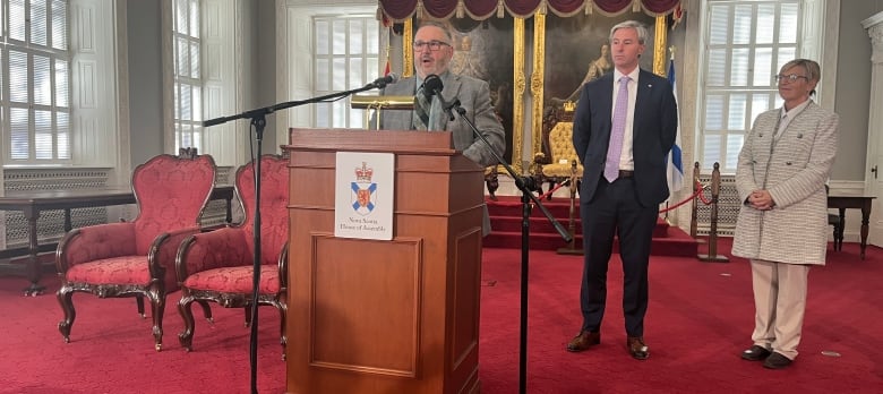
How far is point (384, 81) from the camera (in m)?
2.090
